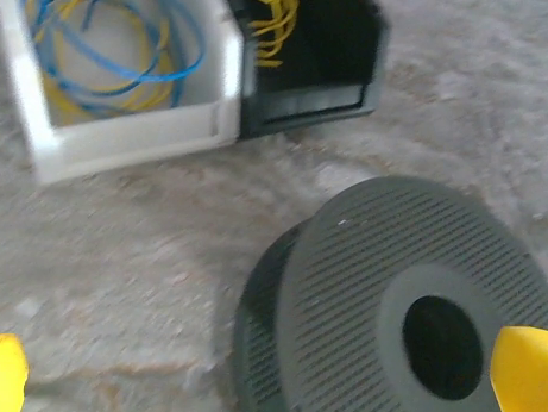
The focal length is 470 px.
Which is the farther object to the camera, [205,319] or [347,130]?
[347,130]

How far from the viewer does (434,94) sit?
43.9 cm

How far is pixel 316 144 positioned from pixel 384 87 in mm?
103

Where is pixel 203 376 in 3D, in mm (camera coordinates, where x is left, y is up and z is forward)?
(40, -97, 268)

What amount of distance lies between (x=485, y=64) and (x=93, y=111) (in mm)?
403

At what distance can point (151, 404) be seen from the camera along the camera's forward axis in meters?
0.252

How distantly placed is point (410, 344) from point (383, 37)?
20.4 centimetres

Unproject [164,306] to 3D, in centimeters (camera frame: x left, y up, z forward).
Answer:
(6.4, -5.9, 27.3)

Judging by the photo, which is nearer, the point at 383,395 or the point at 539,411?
the point at 539,411

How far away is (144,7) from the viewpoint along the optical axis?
1.058 feet

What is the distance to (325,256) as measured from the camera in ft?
0.817

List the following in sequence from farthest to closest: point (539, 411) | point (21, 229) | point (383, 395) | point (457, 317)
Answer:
point (457, 317)
point (21, 229)
point (383, 395)
point (539, 411)

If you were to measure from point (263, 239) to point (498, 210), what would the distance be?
22.8 cm

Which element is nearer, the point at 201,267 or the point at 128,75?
the point at 128,75

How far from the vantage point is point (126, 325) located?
0.261m

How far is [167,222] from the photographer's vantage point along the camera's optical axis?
0.291 meters

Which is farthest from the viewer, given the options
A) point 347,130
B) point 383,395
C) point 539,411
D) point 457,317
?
point 347,130

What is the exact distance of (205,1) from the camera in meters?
0.268

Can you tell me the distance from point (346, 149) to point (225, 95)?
130 mm

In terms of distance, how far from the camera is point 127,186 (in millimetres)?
289

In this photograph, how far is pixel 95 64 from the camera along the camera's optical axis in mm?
304

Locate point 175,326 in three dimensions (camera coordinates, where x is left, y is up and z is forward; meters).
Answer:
(0.057, -0.070, 0.271)

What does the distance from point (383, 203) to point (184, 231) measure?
123mm
